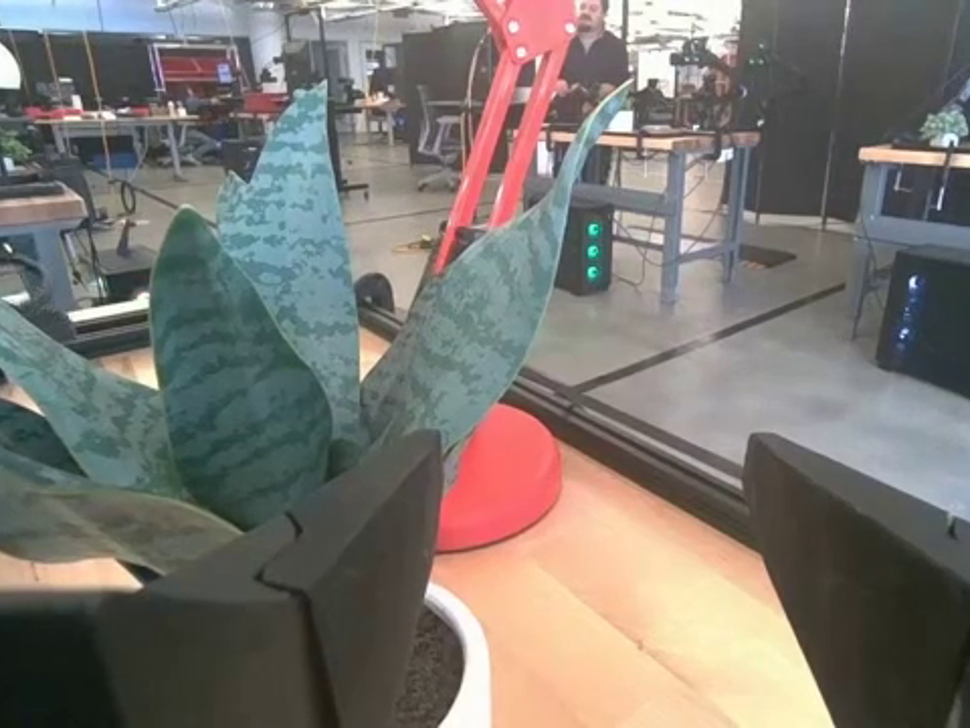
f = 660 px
Relative to the end effector, the plant seen at [89, 453] falls on the left.
Measured along the approach axis, the fingertips are short of the plant seen at [89, 453] by 1.2 inches.
